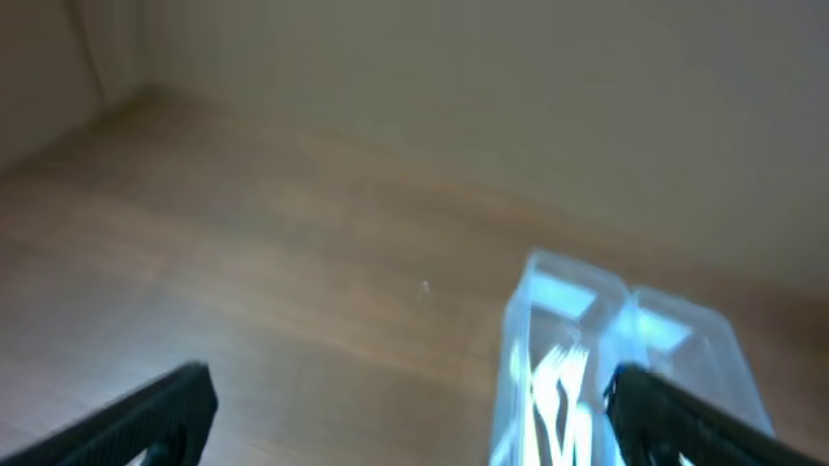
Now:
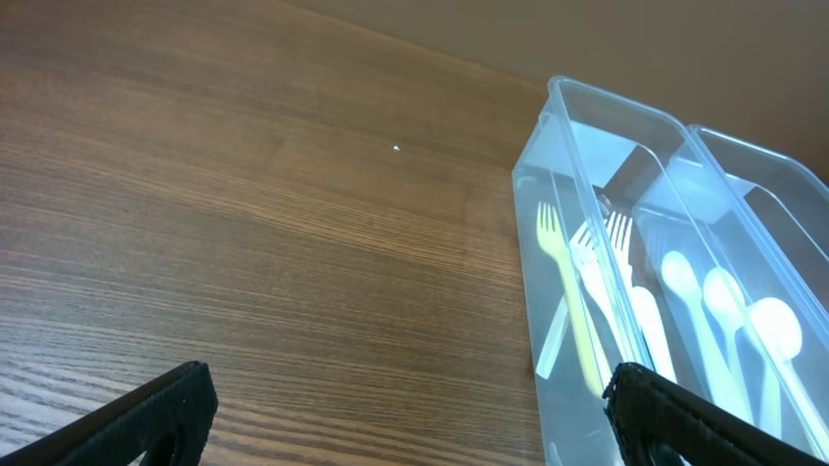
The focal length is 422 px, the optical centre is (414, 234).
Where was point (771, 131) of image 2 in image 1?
[754, 255]
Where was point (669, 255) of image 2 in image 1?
hidden
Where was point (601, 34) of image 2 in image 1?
[597, 180]
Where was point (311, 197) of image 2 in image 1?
[364, 329]
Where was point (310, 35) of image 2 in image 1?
[372, 181]
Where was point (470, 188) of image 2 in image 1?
[472, 319]
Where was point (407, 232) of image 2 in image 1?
[423, 357]
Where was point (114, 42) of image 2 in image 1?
[248, 204]
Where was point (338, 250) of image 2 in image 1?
[378, 370]
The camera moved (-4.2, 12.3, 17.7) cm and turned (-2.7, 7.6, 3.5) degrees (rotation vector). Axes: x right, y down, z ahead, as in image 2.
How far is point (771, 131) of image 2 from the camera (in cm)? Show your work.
Match in image 1: (754, 255)
Lens distortion: small
With the camera's turn undone = (754, 255) rotated by (2.7, -7.6, -3.5) degrees = (670, 217)
Disparity in x = 670 - 771 = -101 px
Pixels from centre = 670 - 414 = 256 px
Depth = (focal length · move right - pixels from centre · move ahead) / disparity = (422 · (-4.2) - 256 · 17.7) / (-101) = (-1772.4 - 4531.2) / (-101) = -6303.6 / (-101) = 62.4 cm
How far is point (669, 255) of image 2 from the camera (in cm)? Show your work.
Match in image 1: hidden, so can't triangulate
Estimated depth ≈ 36.9 cm
